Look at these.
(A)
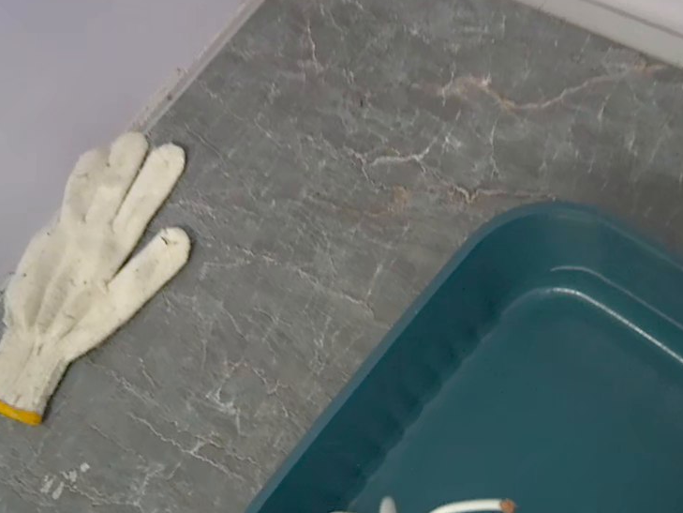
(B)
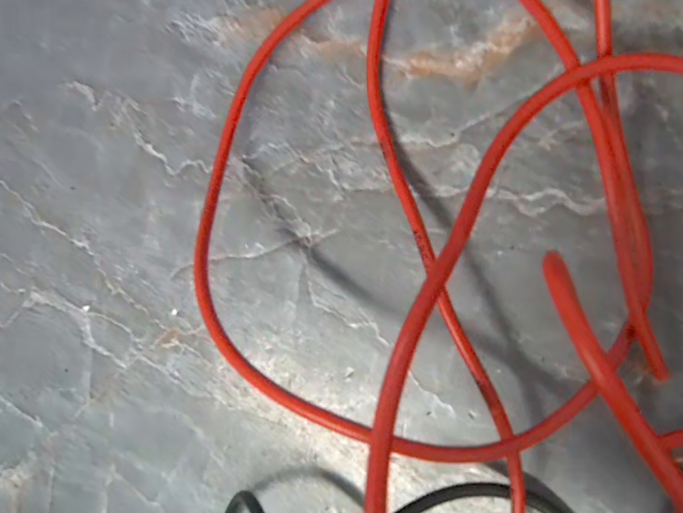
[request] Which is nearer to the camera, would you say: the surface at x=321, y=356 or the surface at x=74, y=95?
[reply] The surface at x=321, y=356.
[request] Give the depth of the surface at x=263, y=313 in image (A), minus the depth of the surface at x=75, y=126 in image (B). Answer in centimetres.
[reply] 19.9 cm.
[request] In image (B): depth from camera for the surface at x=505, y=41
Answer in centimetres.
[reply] 14.8 cm.
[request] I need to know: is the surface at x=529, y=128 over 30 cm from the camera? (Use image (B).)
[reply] No.
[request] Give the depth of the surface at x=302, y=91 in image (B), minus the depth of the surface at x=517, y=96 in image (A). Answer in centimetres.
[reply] -23.3 cm.
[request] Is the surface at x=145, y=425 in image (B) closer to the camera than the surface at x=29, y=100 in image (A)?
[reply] Yes.
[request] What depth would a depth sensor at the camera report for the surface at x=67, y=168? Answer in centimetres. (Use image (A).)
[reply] 55.0 cm.
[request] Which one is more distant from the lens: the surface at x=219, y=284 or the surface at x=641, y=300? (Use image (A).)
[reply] The surface at x=219, y=284.
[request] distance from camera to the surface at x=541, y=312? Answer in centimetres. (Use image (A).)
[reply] 32.9 cm.
